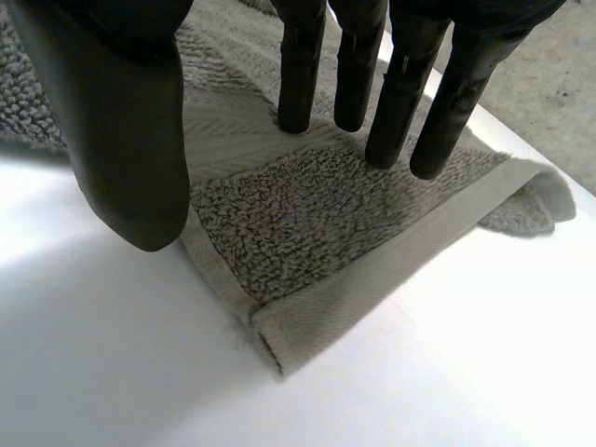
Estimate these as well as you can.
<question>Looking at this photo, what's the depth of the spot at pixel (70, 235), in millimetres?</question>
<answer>approximately 104 mm</answer>
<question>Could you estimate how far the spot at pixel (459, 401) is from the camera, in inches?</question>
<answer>approximately 5.1 in</answer>
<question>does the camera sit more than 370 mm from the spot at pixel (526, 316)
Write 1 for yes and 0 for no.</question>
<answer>0</answer>
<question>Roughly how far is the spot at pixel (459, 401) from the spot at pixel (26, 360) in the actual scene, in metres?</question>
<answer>approximately 0.132 m</answer>
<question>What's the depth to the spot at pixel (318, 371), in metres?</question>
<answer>approximately 0.112 m</answer>
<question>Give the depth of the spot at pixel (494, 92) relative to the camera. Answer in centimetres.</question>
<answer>approximately 56.9 cm</answer>
